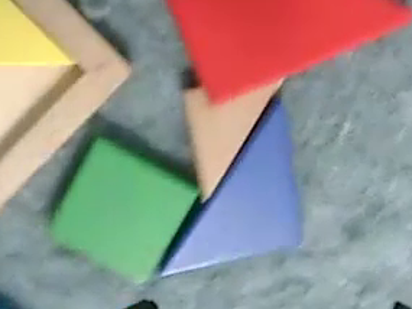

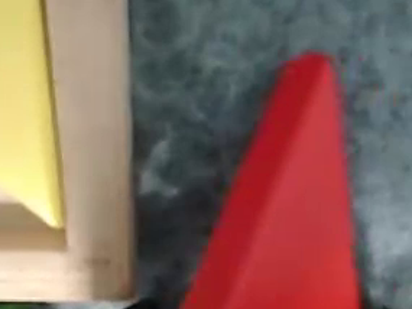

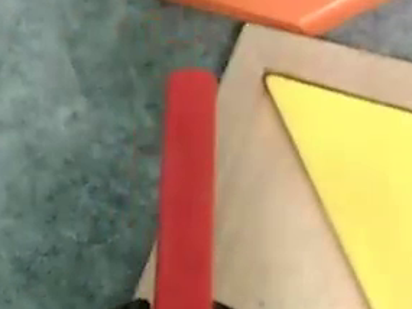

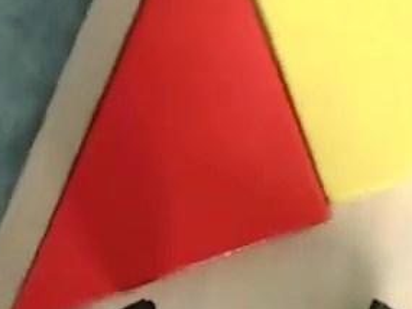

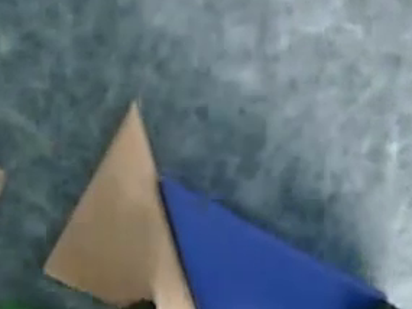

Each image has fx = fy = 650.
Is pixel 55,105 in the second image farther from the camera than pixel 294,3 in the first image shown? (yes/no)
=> No.
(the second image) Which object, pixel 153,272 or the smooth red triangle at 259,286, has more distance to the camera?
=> pixel 153,272
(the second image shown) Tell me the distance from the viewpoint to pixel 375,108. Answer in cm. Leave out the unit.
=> 10.5
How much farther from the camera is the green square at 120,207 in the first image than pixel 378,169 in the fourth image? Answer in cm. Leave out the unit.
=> 8.2
